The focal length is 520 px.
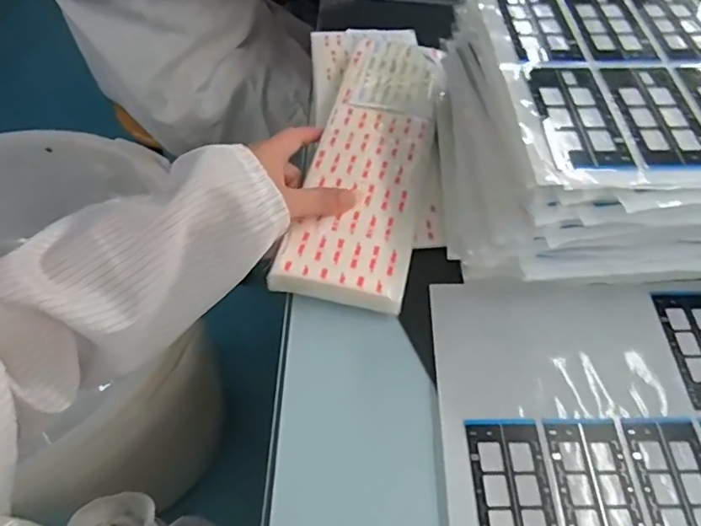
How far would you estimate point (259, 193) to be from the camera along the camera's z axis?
1.140 ft

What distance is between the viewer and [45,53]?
180.5 centimetres

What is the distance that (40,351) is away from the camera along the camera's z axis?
1.090ft

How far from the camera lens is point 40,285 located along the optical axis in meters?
0.324

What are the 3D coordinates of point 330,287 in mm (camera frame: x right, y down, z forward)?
(-14, 17, 361)

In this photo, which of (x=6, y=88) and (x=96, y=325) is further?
(x=6, y=88)

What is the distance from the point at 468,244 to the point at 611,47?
0.163 meters

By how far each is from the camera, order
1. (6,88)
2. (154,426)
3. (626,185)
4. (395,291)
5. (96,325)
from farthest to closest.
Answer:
(6,88), (154,426), (395,291), (96,325), (626,185)

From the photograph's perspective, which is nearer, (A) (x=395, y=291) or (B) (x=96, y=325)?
(B) (x=96, y=325)

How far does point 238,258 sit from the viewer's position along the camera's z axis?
14.00 inches

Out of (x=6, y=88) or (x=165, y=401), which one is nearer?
(x=165, y=401)

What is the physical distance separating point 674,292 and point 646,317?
33mm

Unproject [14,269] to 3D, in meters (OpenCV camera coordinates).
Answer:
(-0.209, 0.004, 0.322)

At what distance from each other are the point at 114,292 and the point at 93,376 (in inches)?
3.26

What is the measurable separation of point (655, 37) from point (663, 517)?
311 millimetres

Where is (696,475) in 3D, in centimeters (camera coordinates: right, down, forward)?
(21.2, 13.0, 31.6)

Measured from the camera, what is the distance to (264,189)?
1.149 ft

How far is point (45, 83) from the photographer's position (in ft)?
5.773

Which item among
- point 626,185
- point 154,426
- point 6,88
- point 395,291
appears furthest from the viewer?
point 6,88

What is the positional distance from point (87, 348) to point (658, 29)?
44.9 centimetres

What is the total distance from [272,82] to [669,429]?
702mm

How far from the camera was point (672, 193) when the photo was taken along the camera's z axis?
0.942 feet

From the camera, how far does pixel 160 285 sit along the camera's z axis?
1.096ft
